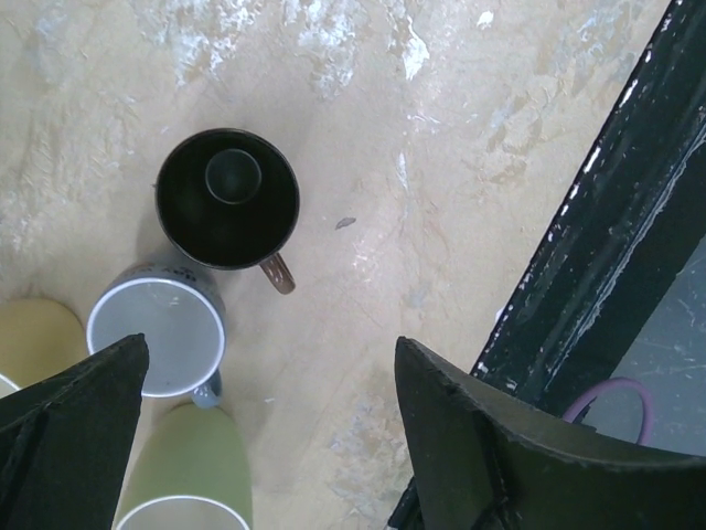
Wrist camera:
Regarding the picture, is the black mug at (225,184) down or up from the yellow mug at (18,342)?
up

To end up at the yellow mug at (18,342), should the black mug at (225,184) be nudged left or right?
left

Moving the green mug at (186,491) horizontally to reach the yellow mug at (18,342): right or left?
left

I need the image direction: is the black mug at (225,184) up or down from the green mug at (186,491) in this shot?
up

